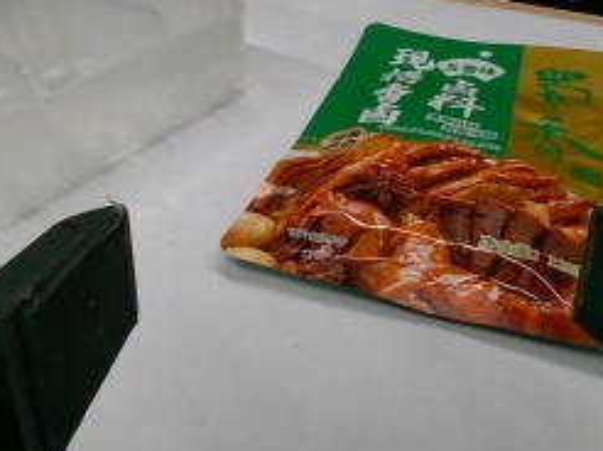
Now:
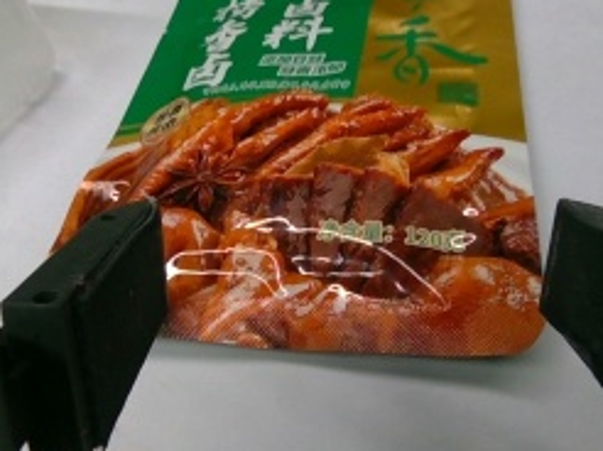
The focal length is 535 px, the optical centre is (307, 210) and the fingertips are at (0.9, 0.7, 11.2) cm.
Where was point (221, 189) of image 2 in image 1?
[398, 197]
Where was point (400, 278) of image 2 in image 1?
[542, 288]
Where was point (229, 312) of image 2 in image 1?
[401, 282]
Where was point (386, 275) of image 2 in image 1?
[531, 283]
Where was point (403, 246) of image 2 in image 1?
[546, 266]
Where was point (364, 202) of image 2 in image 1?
[515, 230]
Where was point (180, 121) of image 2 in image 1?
[359, 142]
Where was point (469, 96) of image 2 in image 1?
[596, 180]
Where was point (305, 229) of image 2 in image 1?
[468, 237]
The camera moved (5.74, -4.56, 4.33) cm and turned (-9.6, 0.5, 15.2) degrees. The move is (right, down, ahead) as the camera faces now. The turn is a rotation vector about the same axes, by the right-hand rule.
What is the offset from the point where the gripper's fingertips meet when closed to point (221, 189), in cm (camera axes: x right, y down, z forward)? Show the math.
Same point in image 1: (398, 197)
Lens distortion: small
With the camera's turn undone = (398, 197) rotated by (9.6, -0.5, -15.2) degrees = (376, 84)
Shift in x = 376 - 221 = 155 px
Pixels from centre = 376 - 307 = 69 px
Depth = (focal length · move right - pixels from centre · move ahead) / shift = (535 · 5.74 - 69 · 4.33) / 155 = (3070.9 - 298.77) / 155 = 2772.13 / 155 = 17.9 cm
Right of the camera = (x - centre x) · depth / focal length = (221 - 307) · 17.9 / 535 = -2.9 cm
Down from the camera = (y - centre y) · depth / focal length = (189 - 210) · 17.9 / 535 = -0.7 cm
From the fingertips = (right, down, depth) - fingertips = (-2.9, -0.7, 17.9) - (0.9, 0.7, 11.2) = (-3.8, -1.4, 6.7) cm
Between the fingers? no
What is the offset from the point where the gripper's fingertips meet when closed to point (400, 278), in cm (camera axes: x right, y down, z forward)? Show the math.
Same point in image 1: (542, 288)
Lens distortion: small
With the camera's turn undone = (542, 288) rotated by (9.6, -0.5, -15.2) degrees = (537, 135)
Shift in y = 135 - 278 = -143 px
Pixels from centre = 135 - 210 = -75 px
Depth = (focal length · move down - pixels from centre · move ahead) / shift = (535 · (-4.56) - (-75) · 4.33) / (-143) = (-2439.6 - (-324.75)) / (-143) = -2114.85 / (-143) = 14.8 cm
Right of the camera = (x - centre x) · depth / focal length = (400 - 307) · 14.8 / 535 = 2.6 cm
Down from the camera = (y - centre y) · depth / focal length = (278 - 210) · 14.8 / 535 = 1.9 cm
From the fingertips = (right, down, depth) - fingertips = (2.6, 1.9, 14.8) - (0.9, 0.7, 11.2) = (1.7, 1.2, 3.6) cm
Between the fingers? no
